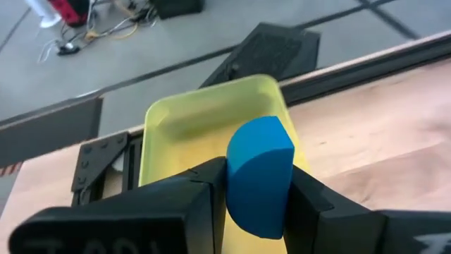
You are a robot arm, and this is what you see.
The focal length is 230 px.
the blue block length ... 4.6 centimetres
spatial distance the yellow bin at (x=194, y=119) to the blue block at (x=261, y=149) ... 19.0 centimetres
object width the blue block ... 2.2 centimetres
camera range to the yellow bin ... 26.0 centimetres
